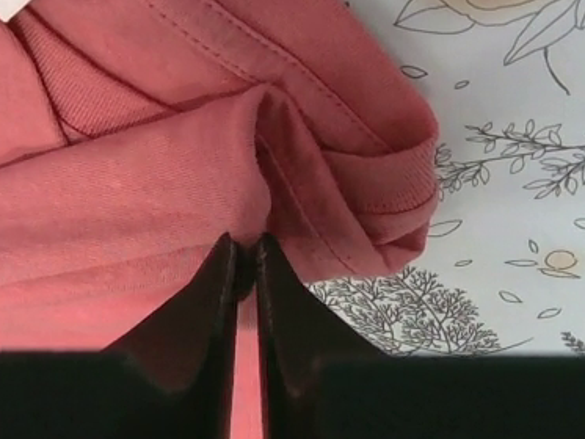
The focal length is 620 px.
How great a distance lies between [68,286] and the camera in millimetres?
191

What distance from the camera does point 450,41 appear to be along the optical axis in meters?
0.131

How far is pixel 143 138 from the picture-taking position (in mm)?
151

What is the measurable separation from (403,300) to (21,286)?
4.72 inches

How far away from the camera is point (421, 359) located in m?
0.035

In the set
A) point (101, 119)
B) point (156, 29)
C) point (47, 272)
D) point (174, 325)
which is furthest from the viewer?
point (47, 272)

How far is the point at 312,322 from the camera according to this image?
9.2 centimetres

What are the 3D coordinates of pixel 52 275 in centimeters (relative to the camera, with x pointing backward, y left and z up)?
(-18.5, 7.3, -1.7)

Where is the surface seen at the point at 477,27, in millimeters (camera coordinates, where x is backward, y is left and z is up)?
(-127, -38, 40)

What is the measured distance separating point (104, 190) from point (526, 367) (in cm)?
14.1

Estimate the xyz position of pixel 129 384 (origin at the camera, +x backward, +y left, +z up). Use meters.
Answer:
(-0.036, 0.010, -0.010)

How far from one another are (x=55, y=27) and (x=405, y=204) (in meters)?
0.094

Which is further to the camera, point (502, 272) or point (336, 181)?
point (502, 272)

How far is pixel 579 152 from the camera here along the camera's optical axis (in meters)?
0.144

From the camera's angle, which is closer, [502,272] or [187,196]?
[187,196]

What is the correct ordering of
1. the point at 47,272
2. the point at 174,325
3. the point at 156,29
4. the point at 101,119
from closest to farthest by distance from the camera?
the point at 174,325
the point at 156,29
the point at 101,119
the point at 47,272

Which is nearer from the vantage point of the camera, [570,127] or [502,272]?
[570,127]

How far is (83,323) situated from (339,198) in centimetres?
11.0

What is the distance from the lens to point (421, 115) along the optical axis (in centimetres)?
13.8

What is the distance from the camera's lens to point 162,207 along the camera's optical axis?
158 mm

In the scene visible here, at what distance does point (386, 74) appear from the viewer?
134 millimetres

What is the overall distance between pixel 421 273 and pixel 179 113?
8.2 cm

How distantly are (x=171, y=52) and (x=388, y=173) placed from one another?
2.24 inches
